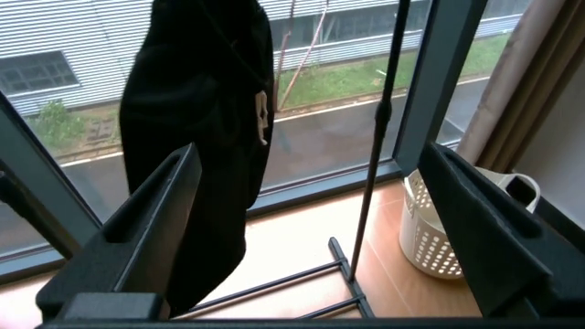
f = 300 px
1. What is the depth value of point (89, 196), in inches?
About 42.9 in.
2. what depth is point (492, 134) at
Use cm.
About 126.9 cm.
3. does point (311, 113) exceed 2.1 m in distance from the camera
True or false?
False.
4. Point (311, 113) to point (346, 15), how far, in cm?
About 43.4 cm.
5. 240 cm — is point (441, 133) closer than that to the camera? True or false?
True.
